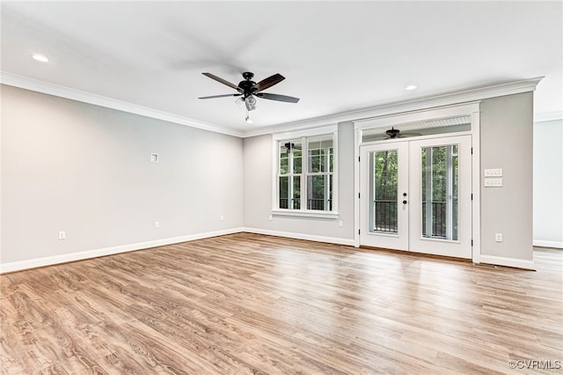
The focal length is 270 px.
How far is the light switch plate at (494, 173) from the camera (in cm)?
419.5
